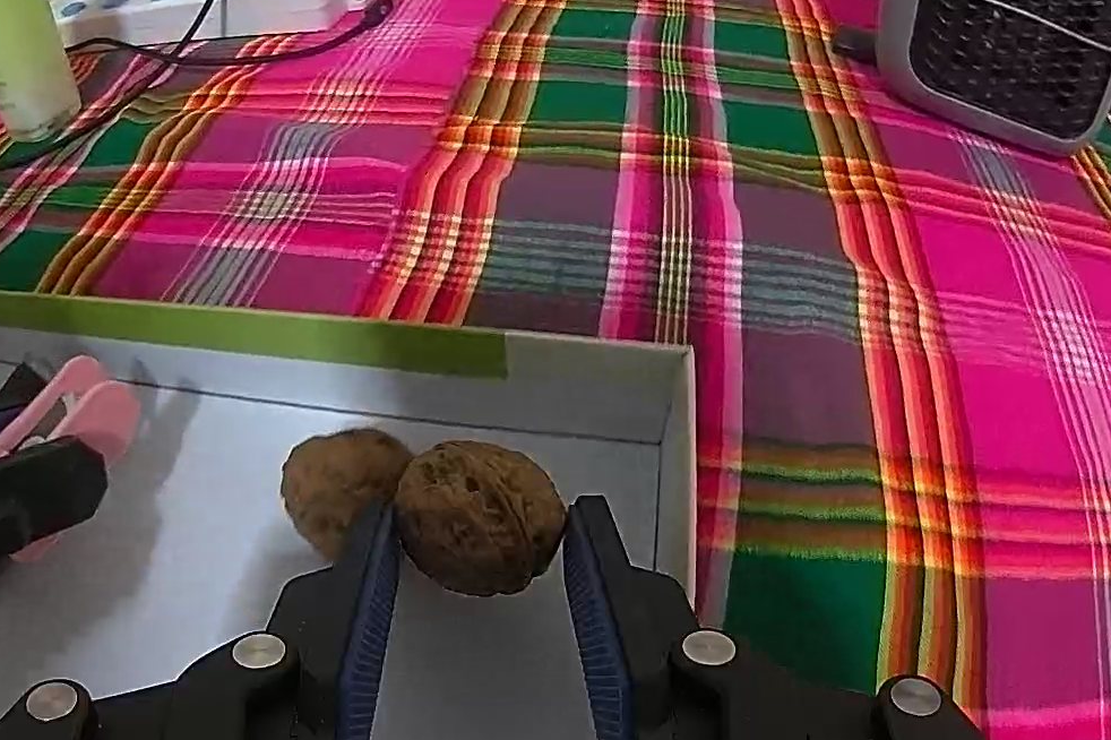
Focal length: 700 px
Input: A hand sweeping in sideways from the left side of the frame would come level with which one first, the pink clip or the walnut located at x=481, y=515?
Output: the pink clip
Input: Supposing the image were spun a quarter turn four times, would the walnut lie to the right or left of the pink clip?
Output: right
